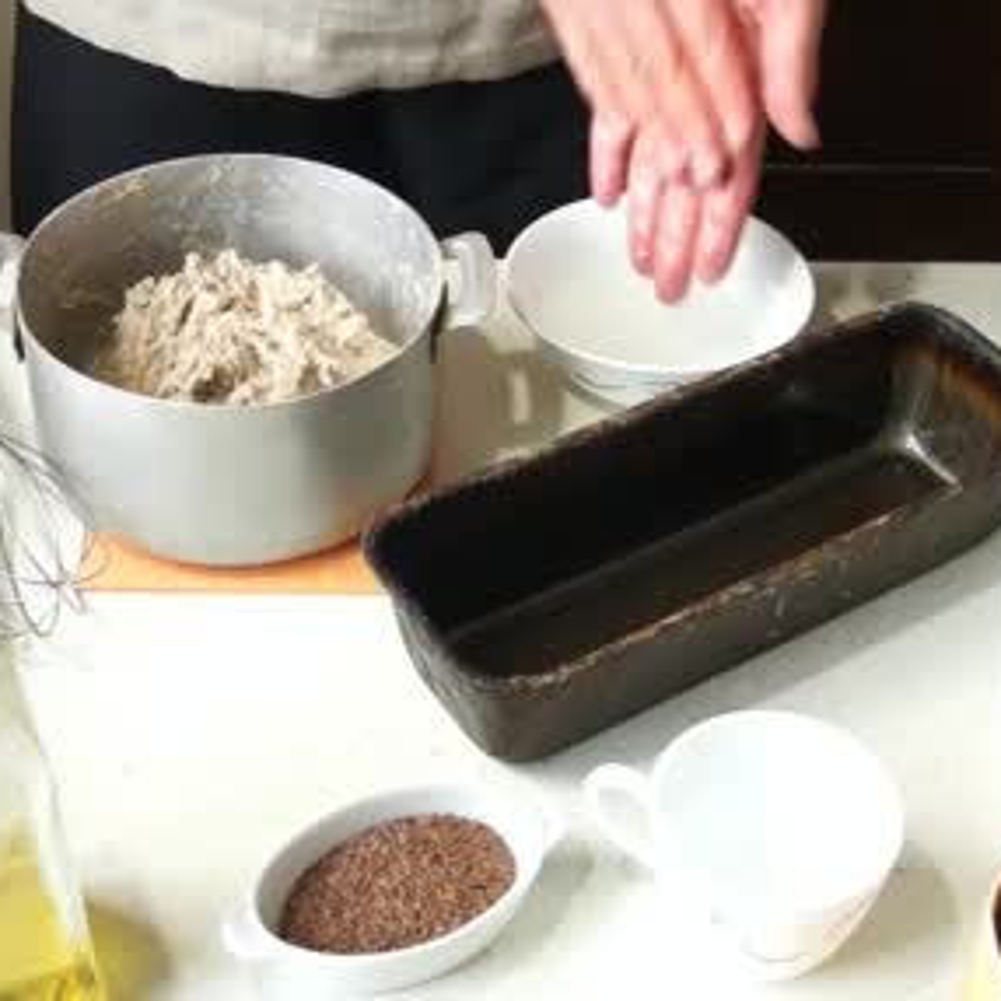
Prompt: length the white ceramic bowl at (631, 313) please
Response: close to 14 cm

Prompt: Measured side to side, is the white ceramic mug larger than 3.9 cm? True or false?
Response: True

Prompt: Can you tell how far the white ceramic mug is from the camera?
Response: 116 cm.

